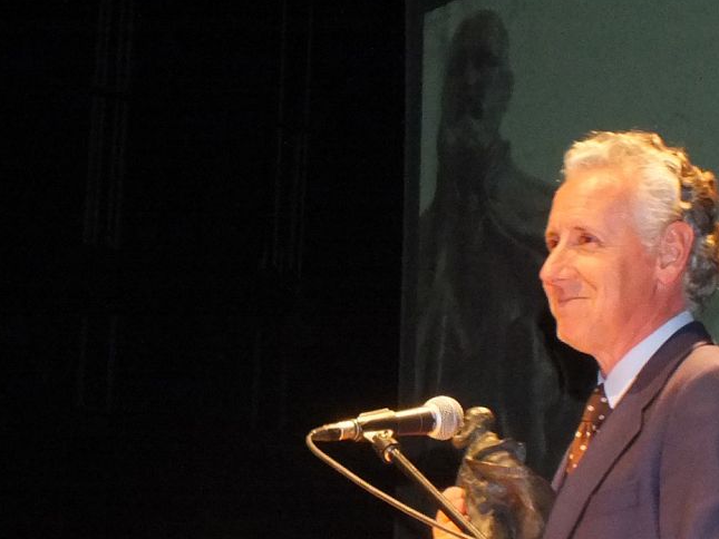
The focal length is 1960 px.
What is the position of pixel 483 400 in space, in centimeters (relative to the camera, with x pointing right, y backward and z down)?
(32, -504, 34)

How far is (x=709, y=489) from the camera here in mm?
2041

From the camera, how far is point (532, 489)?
2.18 metres

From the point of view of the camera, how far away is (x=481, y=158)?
16.8 feet

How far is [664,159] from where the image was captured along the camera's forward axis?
2427 mm

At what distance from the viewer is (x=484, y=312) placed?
16.7ft

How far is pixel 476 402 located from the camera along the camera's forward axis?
503 cm

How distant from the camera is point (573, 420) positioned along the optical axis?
192 inches

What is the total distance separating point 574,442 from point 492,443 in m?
0.17

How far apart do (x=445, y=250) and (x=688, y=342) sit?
9.55 feet

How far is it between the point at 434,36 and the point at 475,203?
497 mm

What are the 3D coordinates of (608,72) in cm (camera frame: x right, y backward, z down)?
(60, -482, -48)

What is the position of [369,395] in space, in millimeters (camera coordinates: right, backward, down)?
(34, -6592, 427)

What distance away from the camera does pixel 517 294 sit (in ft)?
16.4

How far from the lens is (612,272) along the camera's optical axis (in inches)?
92.6
